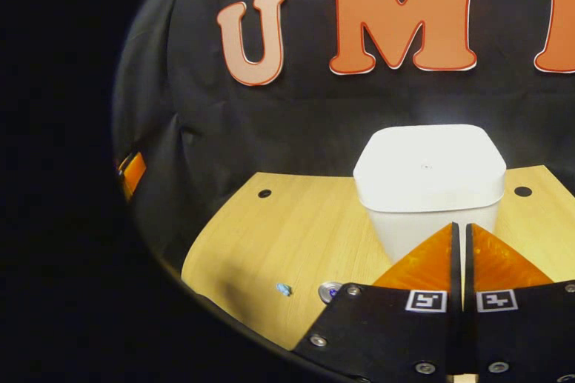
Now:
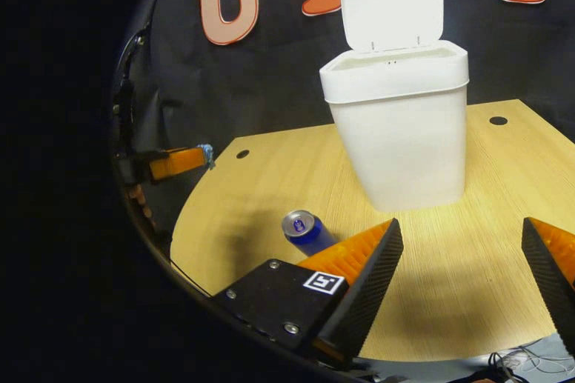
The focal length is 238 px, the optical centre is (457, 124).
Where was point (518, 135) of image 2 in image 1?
[540, 207]
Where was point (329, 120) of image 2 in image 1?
[353, 175]
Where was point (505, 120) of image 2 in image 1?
[530, 191]
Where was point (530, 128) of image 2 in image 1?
[553, 200]
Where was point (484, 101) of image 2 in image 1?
[510, 167]
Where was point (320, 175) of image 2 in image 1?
[344, 234]
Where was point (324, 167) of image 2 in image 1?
[348, 226]
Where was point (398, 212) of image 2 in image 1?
hidden
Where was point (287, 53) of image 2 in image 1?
[314, 106]
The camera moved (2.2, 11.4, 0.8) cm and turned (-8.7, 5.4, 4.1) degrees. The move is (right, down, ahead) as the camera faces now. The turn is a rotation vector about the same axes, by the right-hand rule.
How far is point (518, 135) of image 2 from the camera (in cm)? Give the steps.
In image 1: (540, 207)
Lens distortion: too large to triangulate
Depth ≈ 61.3 cm
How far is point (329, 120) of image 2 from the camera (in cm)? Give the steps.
In image 1: (353, 175)
Lens distortion: too large to triangulate
Depth ≈ 68.8 cm
